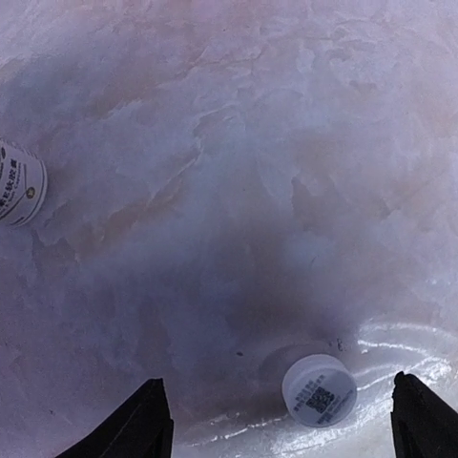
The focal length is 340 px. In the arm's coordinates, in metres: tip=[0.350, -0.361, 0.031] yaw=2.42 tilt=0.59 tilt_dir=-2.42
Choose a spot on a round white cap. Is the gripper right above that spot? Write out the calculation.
Round white cap: pixel (319, 386)
Going straight down, the gripper lands at: (275, 374)
Error right in the image ≈ 0.014 m
Error up in the image ≈ -0.002 m
Image right, in the arm's axes = (cos(yaw), sin(yaw)) = (cos(2.42), sin(2.42)) = (-0.751, 0.661)
Image up, in the arm's axes = (-sin(yaw), cos(yaw)) = (-0.661, -0.751)
Move = error right * image right + error up * image up = 0.014 * (-0.751, 0.661) + (-0.002) * (-0.661, -0.751) = (-0.009, 0.011) m
New position = tip + move = (0.350, -0.361) + (-0.009, 0.011) = (0.341, -0.350) m
Distance to move = sqrt((-0.009)^2 + 0.011^2) = 0.014 m
Lined up (within 0.02 m)? 0.014 < 0.02, so yes
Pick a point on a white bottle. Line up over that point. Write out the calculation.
White bottle: pixel (7, 176)
Going straight down, the gripper lands at: (275, 374)
Error right in the image ≈ -0.093 m
Error up in the image ≈ 0.070 m
Image right, in the arm's axes = (cos(yaw), sin(yaw)) = (cos(2.42), sin(2.42)) = (-0.751, 0.661)
Image up, in the arm's axes = (-sin(yaw), cos(yaw)) = (-0.661, -0.751)
Move = error right * image right + error up * image up = -0.093 * (-0.751, 0.661) + 0.070 * (-0.661, -0.751) = (0.024, -0.114) m
New position = tip + move = (0.350, -0.361) + (0.024, -0.114) = (0.374, -0.475) m
Distance to move = sqrt(0.024^2 + (-0.114)^2) = 0.116 m
Lined up before moving (within 0.02 m)? 0.116 >= 0.02, so no
